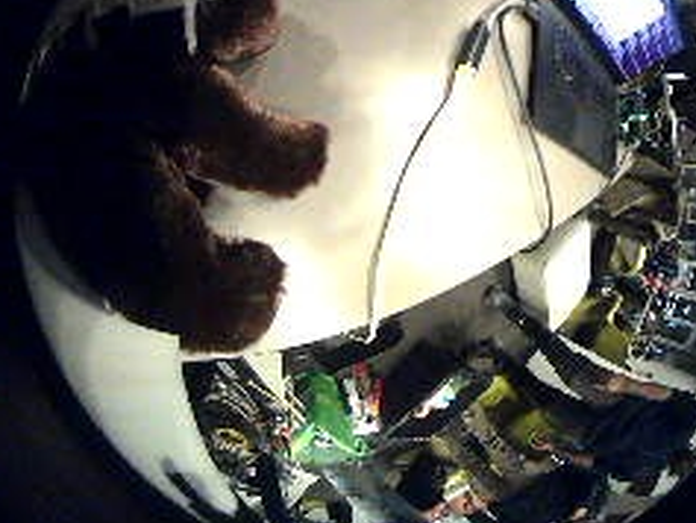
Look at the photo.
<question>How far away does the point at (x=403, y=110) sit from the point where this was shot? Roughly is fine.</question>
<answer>15 cm</answer>
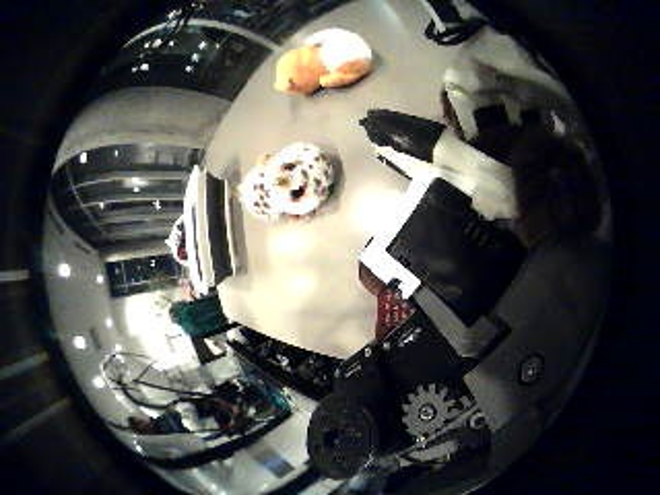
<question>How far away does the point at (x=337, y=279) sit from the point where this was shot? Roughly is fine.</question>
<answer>23 cm</answer>
